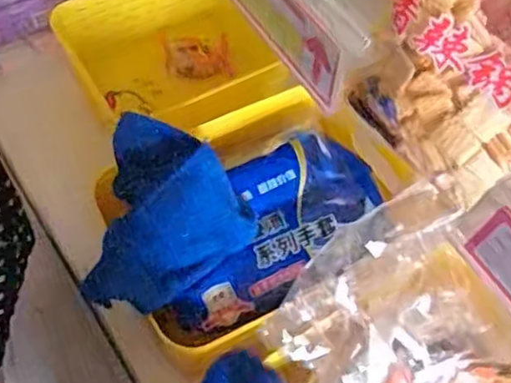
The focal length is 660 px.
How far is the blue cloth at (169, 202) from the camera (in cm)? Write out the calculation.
Endpoints: (181, 130), (143, 314)
Physical size ~ 17.1 cm
Size in pixels = sqrt((181 - 143)**2 + (314 - 130)**2) = 188 px
Distance = focal length * physical size / size in pixels = 660 * 17.1 / 188 = 60.0 cm
